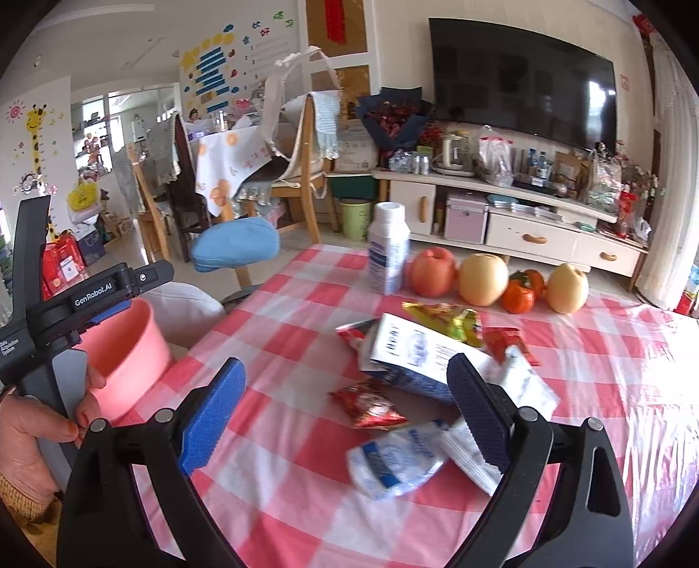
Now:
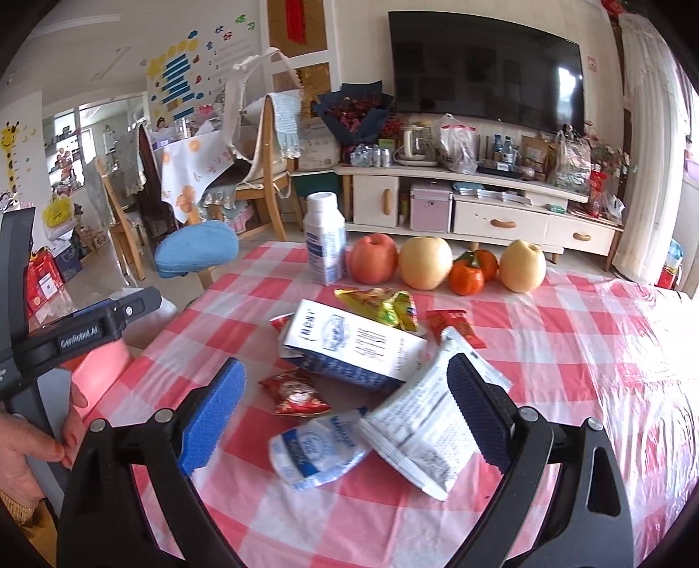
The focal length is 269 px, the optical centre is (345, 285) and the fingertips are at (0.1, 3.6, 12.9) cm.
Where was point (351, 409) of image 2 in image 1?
[426, 421]
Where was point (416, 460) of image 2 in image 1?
[487, 468]
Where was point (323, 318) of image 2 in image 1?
[405, 333]
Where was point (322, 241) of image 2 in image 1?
[388, 252]
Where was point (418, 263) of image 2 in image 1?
[478, 280]
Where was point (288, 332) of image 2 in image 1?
[374, 346]
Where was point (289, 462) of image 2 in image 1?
[370, 474]
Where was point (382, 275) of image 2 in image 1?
[442, 290]
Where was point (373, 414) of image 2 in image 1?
[454, 427]
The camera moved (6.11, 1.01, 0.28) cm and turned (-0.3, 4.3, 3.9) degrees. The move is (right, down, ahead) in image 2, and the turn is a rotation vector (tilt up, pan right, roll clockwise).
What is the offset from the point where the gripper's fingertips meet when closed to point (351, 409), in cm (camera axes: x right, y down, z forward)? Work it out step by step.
In image 1: (426, 421)
Lens distortion: too large to triangulate
Estimated depth ≈ 23.6 cm
Right of the camera ≈ 0.6 cm
Down from the camera ≈ 11.8 cm
From the fingertips = (right, down, depth) - fingertips = (0.6, 11.8, 23.6) - (0.1, 3.6, 12.9) = (0.5, 8.2, 10.7) cm
Between the fingers? no
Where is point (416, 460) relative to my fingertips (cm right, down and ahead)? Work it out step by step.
In image 1: (487, 468)
Lens distortion: too large to triangulate
Estimated depth ≈ 16.6 cm
Right of the camera ≈ 5.3 cm
Down from the camera ≈ 13.3 cm
From the fingertips = (right, down, depth) - fingertips = (5.3, 13.3, 16.6) - (0.1, 3.6, 12.9) = (5.2, 9.7, 3.7) cm
Between the fingers? no
